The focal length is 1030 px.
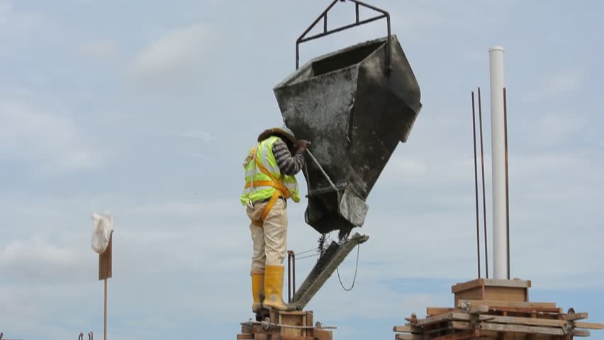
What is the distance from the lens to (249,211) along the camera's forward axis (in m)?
13.8

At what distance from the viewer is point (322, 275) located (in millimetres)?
14336

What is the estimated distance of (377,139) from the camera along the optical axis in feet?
47.5

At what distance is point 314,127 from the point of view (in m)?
14.3

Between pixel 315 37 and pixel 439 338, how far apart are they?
4.78 meters

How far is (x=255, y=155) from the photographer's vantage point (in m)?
13.7

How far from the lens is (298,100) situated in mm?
14461

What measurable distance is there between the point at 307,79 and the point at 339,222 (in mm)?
2049

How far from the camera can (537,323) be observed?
1276 cm

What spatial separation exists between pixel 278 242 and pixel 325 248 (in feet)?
3.92

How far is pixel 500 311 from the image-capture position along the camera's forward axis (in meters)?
12.8

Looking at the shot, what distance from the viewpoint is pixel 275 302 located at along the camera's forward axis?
13.5m

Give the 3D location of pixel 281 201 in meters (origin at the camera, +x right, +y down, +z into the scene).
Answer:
(-0.28, 0.42, 13.65)

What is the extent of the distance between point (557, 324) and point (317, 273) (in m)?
3.40

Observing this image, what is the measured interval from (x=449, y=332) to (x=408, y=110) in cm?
338

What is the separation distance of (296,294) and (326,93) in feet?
9.15

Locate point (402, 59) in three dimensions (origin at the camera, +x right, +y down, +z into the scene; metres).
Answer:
(1.41, -1.55, 14.52)

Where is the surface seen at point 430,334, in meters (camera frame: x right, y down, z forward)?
(1.68, 2.15, 13.46)
